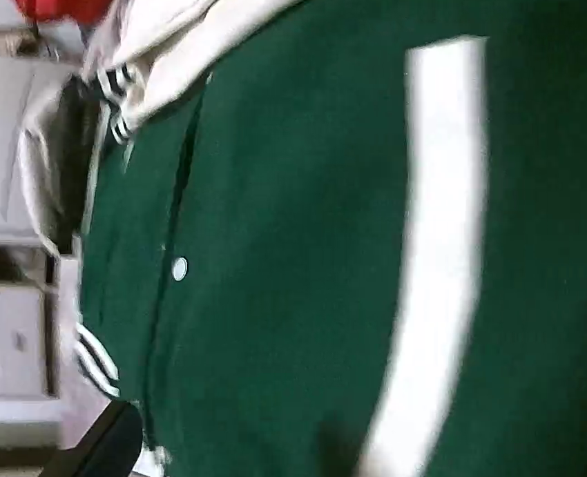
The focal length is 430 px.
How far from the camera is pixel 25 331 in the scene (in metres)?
1.421

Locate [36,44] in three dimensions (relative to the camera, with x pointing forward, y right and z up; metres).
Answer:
(1.665, -1.273, 0.997)

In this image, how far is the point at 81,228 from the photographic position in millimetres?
696

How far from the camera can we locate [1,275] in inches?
58.33

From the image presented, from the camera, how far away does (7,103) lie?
145.9 cm

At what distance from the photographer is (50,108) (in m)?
0.737

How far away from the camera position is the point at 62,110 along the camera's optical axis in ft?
2.234

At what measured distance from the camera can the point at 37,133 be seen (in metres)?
0.715

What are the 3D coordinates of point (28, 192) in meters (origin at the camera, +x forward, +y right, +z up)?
(0.746, -0.545, 0.106)

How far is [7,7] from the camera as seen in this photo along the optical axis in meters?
1.521

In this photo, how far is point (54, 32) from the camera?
175.9cm
